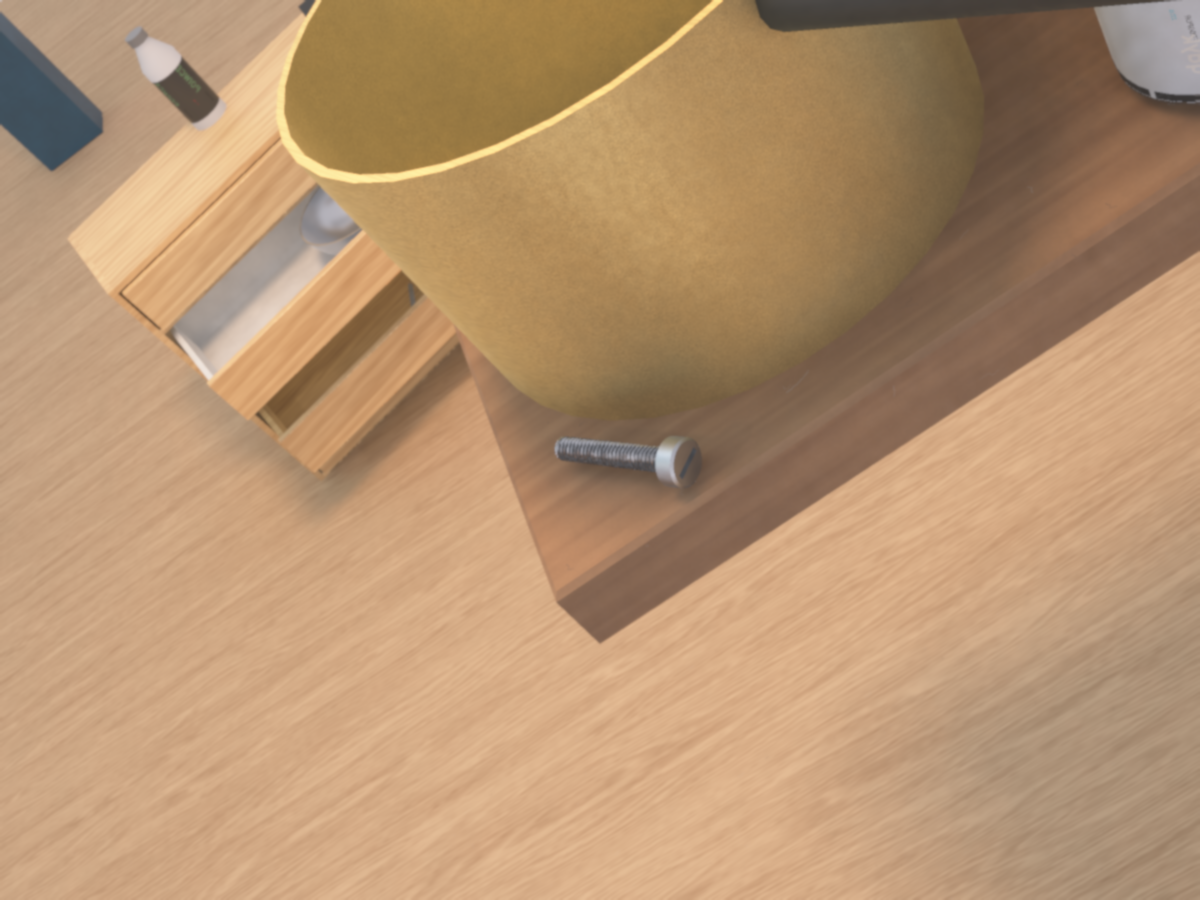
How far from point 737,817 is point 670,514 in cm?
111.3

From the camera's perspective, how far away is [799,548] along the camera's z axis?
163.3 cm

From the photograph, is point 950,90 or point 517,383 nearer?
point 950,90

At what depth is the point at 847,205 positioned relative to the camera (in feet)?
1.32

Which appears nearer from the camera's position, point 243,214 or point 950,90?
point 950,90

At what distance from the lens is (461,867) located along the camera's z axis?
1617 mm

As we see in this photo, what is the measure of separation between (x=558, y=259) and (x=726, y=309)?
0.05 meters

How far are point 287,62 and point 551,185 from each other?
0.471 ft

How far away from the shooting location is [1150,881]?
4.004 ft

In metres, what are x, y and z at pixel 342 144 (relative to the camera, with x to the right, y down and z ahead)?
(-0.086, -0.102, 0.478)

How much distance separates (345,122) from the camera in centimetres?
48.5

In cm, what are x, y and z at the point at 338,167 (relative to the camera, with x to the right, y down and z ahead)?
(-8.5, -9.2, 46.6)

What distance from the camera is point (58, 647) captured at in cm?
231.1

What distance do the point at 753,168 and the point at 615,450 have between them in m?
0.10

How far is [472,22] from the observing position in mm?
530

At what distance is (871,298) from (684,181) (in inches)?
3.16

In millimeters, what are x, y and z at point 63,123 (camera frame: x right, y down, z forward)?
(-1327, -807, 3526)

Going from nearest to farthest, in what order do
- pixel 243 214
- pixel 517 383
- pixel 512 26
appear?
1. pixel 517 383
2. pixel 512 26
3. pixel 243 214

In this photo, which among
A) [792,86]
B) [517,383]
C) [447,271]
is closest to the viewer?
[792,86]

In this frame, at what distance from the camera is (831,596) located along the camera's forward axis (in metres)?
1.57

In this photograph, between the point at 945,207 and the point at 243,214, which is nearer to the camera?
the point at 945,207

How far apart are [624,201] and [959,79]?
0.12 meters

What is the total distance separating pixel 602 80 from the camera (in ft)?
1.86
